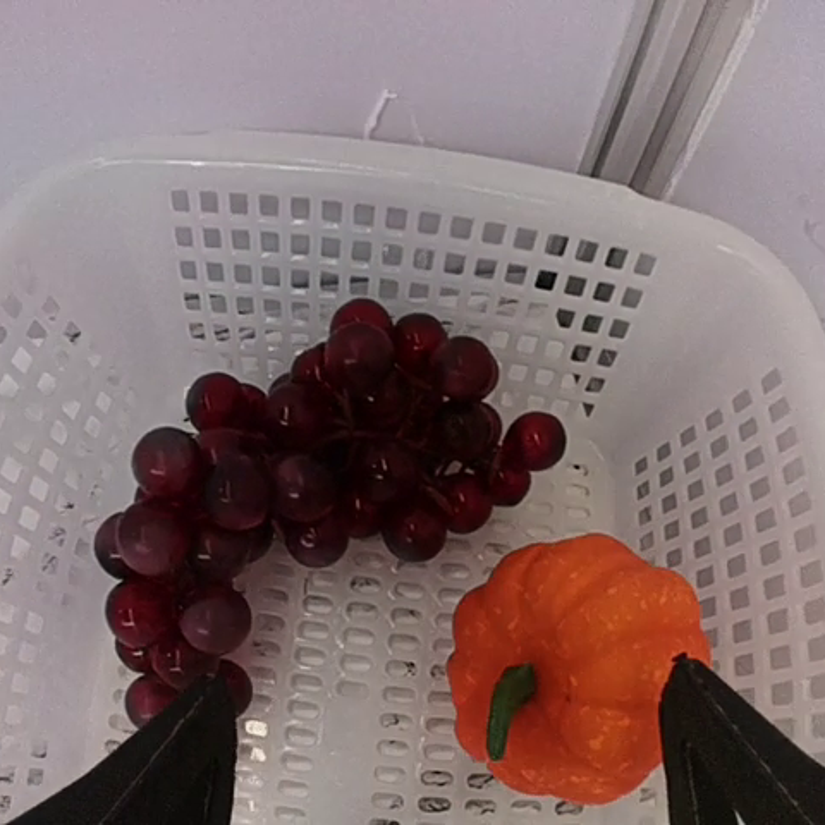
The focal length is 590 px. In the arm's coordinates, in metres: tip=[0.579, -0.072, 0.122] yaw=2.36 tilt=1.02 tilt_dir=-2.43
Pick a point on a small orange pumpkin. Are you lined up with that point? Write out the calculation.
Small orange pumpkin: pixel (576, 628)
Going straight down, the gripper lands at: (404, 723)
Offset right in the image ≈ 0.035 m
Offset up in the image ≈ 0.020 m
Image right, in the arm's axes = (cos(yaw), sin(yaw)) = (cos(2.36), sin(2.36)) = (-0.710, 0.704)
Image up, in the arm's axes = (-sin(yaw), cos(yaw)) = (-0.704, -0.710)
Move = offset right × image right + offset up × image up = 0.035 × (-0.710, 0.704) + 0.020 × (-0.704, -0.710) = (-0.039, 0.010) m
Goal = tip + move = (0.579, -0.072) + (-0.039, 0.010) = (0.540, -0.062) m
Distance to move = √((-0.039)² + 0.010²) = 0.040 m
Lined up (within 0.02 m)? 0.040 ≥ 0.02, so no
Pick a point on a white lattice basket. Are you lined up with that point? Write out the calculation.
White lattice basket: pixel (160, 262)
Going straight down, the gripper lands at: (404, 723)
Offset right in the image ≈ -0.094 m
Offset up in the image ≈ 0.140 m
Image right, in the arm's axes = (cos(yaw), sin(yaw)) = (cos(2.36), sin(2.36)) = (-0.710, 0.704)
Image up, in the arm's axes = (-sin(yaw), cos(yaw)) = (-0.704, -0.710)
Move = offset right × image right + offset up × image up = -0.094 × (-0.710, 0.704) + 0.140 × (-0.704, -0.710) = (-0.032, -0.166) m
Goal = tip + move = (0.579, -0.072) + (-0.032, -0.166) = (0.547, -0.238) m
Distance to move = √((-0.032)² + (-0.166)²) = 0.169 m
Lined up (within 0.02 m)? 0.169 ≥ 0.02, so no
